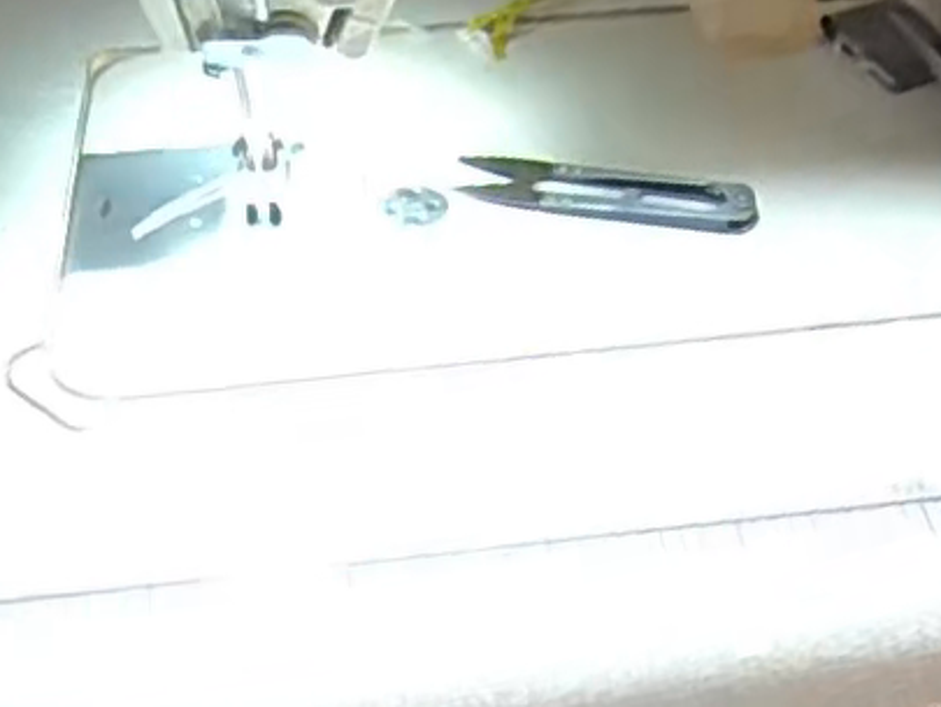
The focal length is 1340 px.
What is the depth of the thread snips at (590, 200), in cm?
44.3
